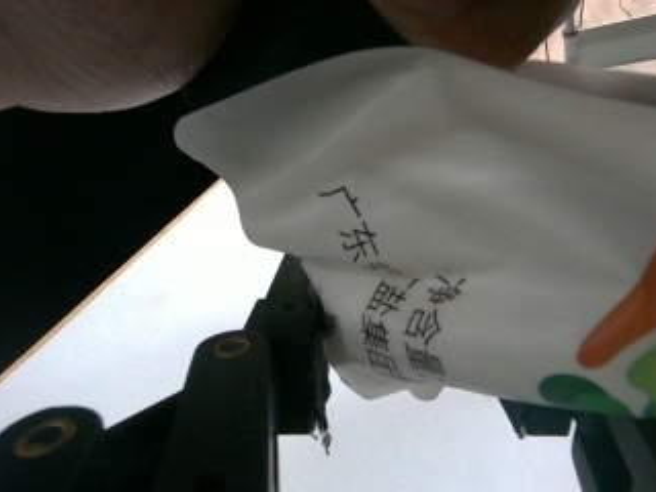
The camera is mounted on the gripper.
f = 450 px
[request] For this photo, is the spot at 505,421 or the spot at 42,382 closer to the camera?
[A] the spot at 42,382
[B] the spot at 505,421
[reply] B
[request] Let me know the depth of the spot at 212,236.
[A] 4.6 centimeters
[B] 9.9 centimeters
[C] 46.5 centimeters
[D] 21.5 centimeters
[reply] C
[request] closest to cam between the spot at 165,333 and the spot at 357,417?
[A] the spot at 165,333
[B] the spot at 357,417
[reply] B
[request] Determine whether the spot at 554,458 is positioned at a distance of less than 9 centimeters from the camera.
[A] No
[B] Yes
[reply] A
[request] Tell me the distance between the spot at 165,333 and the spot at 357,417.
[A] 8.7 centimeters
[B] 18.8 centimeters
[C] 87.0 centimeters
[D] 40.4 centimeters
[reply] B
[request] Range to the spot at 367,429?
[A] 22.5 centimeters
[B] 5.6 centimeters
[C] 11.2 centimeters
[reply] A
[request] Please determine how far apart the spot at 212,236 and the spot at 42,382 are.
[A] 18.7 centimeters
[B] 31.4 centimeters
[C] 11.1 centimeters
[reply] A
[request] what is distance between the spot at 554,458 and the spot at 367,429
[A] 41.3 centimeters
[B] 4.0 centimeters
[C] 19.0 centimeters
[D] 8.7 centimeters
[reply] D
